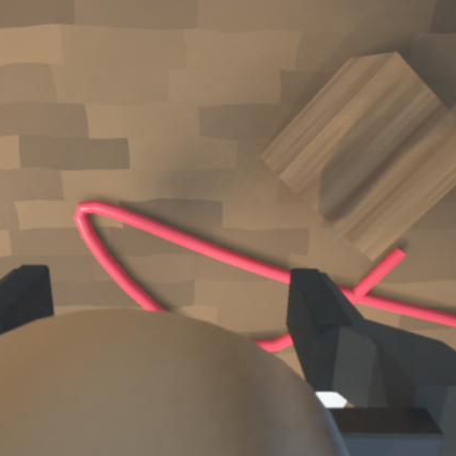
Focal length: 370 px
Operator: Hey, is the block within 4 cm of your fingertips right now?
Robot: No.
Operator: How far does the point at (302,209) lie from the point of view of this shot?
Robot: 17 cm.
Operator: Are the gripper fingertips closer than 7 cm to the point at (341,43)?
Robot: No.
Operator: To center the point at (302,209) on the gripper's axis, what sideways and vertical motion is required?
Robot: Right: 5 cm and up: 1 cm.
